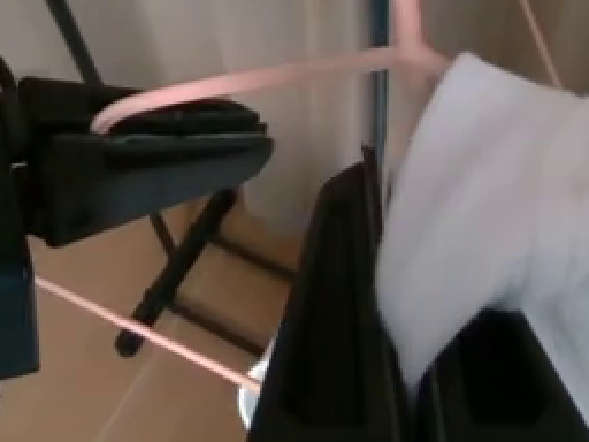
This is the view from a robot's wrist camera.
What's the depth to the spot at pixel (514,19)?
79.7 cm
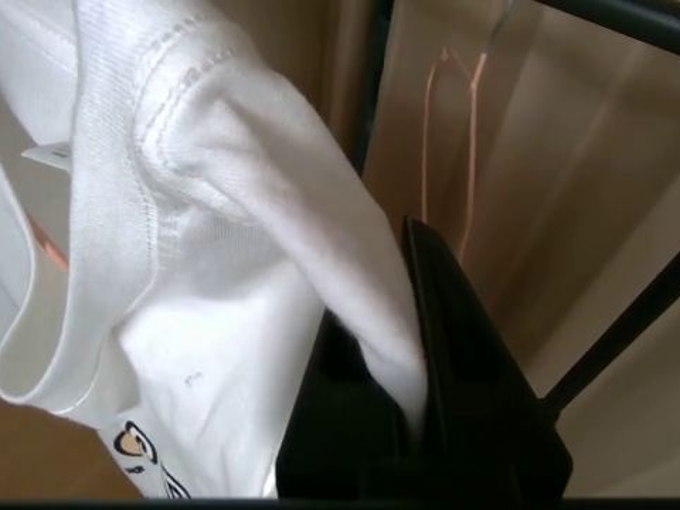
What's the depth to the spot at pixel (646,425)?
63.9 cm
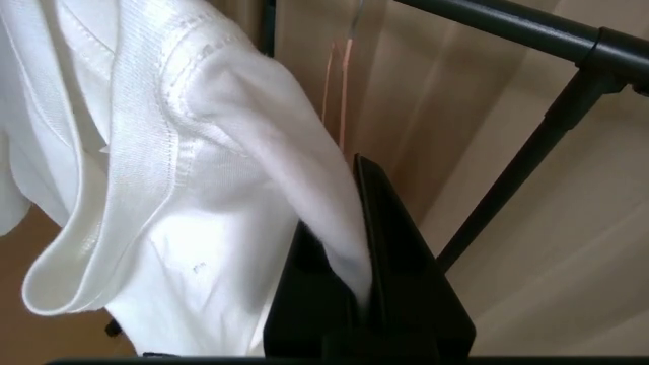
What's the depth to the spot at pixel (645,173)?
40.9 cm
